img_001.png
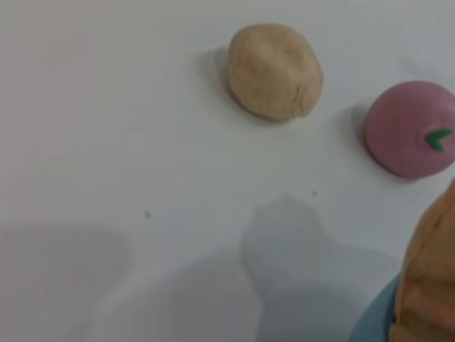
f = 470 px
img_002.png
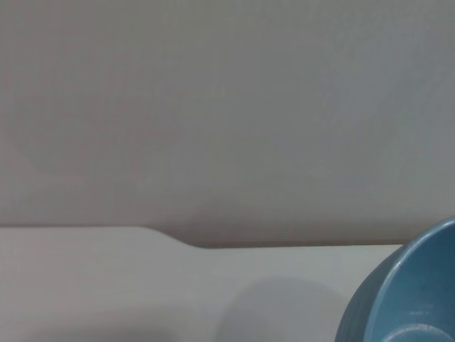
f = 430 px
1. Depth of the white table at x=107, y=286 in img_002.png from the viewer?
30.9 cm
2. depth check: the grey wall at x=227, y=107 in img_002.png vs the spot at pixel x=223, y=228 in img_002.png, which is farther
the spot at pixel x=223, y=228 in img_002.png
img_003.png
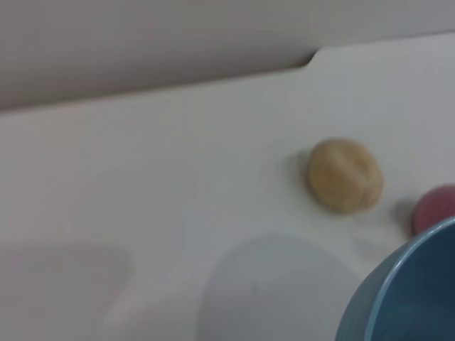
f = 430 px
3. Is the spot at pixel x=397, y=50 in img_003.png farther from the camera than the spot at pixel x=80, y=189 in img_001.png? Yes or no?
yes
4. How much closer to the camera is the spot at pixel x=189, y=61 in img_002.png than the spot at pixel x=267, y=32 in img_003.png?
16.0 cm
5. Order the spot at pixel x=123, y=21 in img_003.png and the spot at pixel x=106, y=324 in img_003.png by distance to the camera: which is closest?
the spot at pixel x=106, y=324 in img_003.png
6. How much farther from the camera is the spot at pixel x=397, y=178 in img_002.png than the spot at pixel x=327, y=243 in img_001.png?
10.4 cm
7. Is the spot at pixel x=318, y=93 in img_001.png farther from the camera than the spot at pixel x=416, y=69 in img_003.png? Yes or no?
no
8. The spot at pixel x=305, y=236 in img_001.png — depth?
27.5 cm
